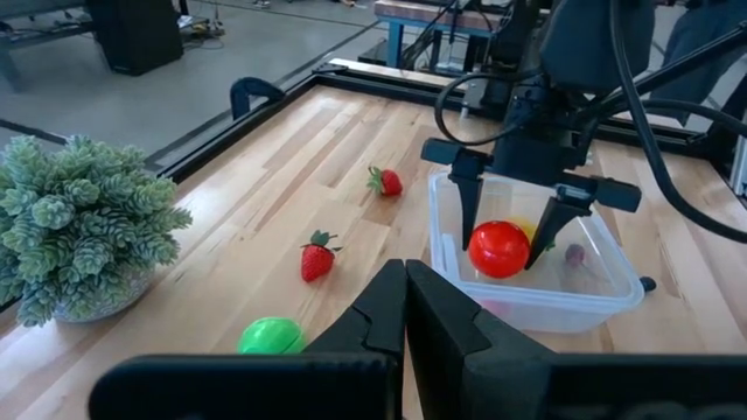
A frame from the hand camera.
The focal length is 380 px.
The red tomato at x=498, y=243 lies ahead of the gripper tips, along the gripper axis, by 22.3 cm.
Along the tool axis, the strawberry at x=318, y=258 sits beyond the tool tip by 23.2 cm.
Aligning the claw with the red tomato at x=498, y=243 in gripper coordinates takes 10.2 cm to the right and 8.9 cm down.
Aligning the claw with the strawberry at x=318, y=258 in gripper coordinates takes 6.7 cm to the left and 11.0 cm down.
